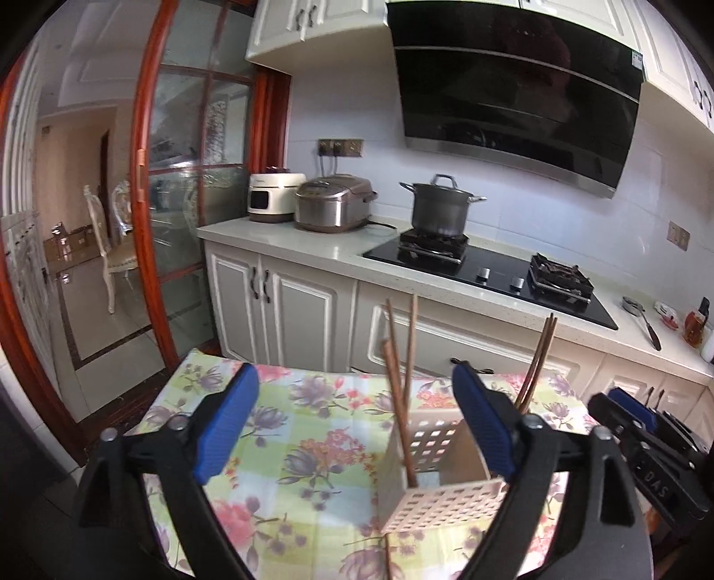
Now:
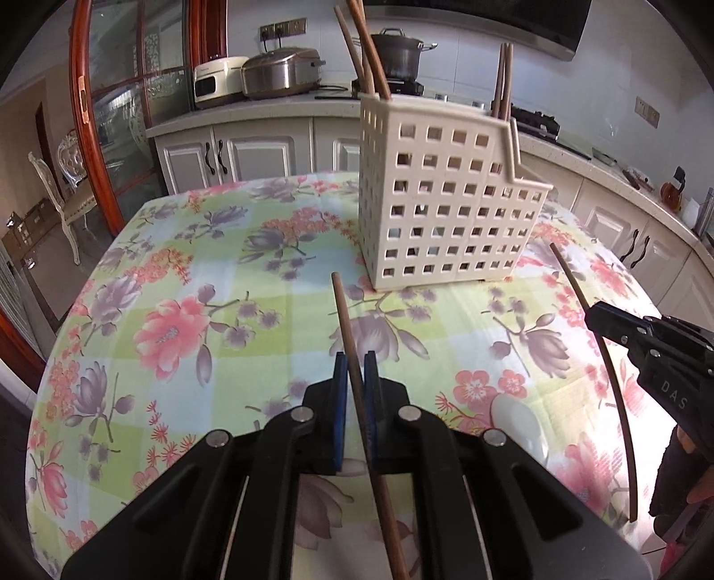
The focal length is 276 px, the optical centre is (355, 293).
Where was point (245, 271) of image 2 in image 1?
[284, 492]
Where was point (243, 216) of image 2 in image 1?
[283, 424]
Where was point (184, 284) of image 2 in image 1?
[233, 488]
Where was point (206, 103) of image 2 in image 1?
[258, 216]
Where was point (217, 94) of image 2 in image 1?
[270, 211]
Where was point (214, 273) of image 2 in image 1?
[259, 486]
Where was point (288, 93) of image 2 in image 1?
[338, 230]
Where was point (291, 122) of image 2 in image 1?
[336, 276]
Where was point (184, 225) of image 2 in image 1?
hidden
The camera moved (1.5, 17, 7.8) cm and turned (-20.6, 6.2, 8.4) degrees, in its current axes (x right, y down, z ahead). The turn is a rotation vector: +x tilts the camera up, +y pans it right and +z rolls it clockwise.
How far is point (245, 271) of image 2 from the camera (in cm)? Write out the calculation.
Match in image 1: (284, 492)
Lens distortion: too large to triangulate
Depth by eye: about 24.6 cm
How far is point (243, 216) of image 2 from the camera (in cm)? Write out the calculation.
Match in image 1: (283, 424)
Lens distortion: too large to triangulate
Depth by eye: about 32.0 cm
